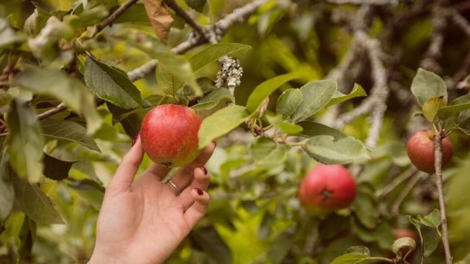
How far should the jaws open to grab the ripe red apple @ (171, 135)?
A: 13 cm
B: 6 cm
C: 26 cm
B

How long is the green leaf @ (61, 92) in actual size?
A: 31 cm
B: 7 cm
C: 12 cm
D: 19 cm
B

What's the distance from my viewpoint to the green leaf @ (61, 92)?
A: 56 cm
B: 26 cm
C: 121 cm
A

